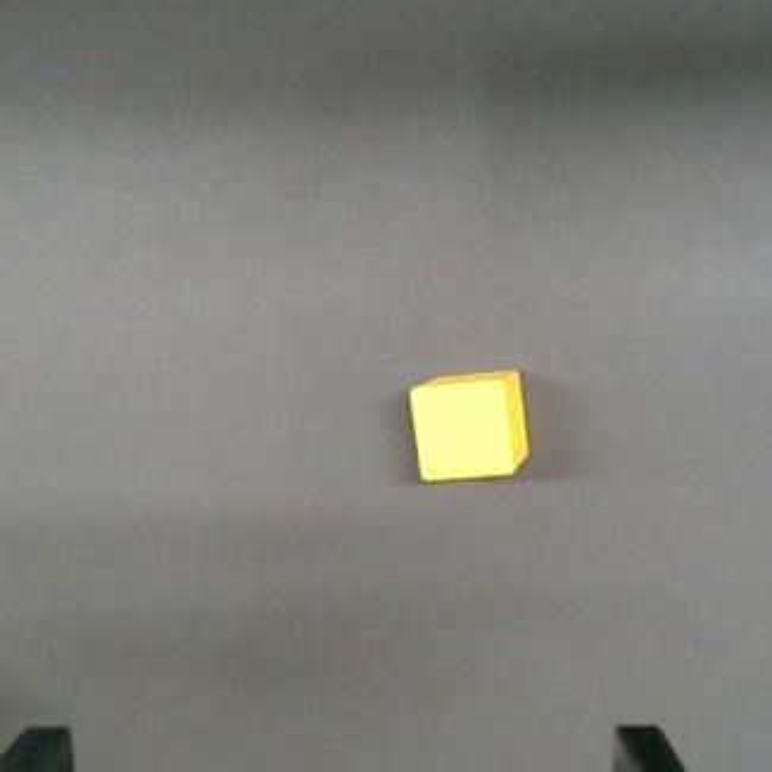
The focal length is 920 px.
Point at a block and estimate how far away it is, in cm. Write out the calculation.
Pixel: (466, 416)
Edge pixels: (416, 432), (522, 421)
Size in the image = sqrt((522 - 416)**2 + (432 - 421)**2) = 107 px
Actual size ~ 5.6 cm
Depth = focal length * actual size / size in the image = 920 * 5.6 / 107 = 48.1 cm
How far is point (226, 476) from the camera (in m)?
0.55
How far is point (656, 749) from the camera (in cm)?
13.8
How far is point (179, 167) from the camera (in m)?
0.53
